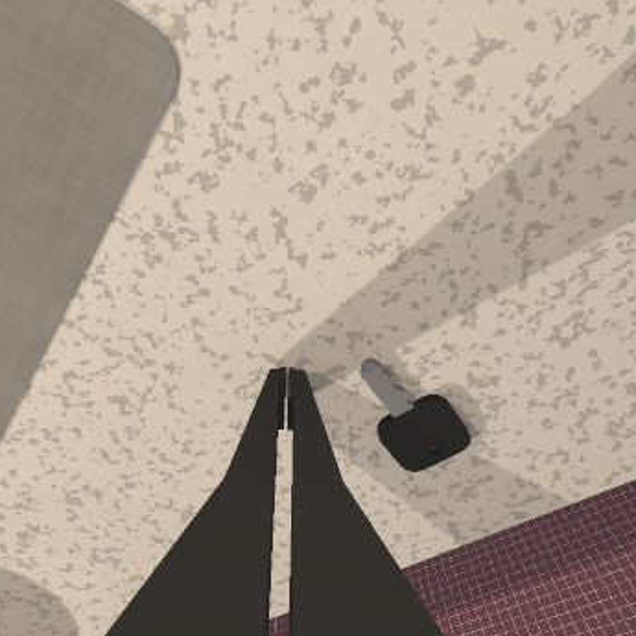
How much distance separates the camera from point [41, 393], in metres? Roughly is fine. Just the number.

0.17

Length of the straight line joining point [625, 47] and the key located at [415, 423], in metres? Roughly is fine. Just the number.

0.12

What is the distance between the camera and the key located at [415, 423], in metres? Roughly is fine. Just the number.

0.18

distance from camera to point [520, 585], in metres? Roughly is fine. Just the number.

0.46

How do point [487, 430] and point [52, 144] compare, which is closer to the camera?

point [52, 144]

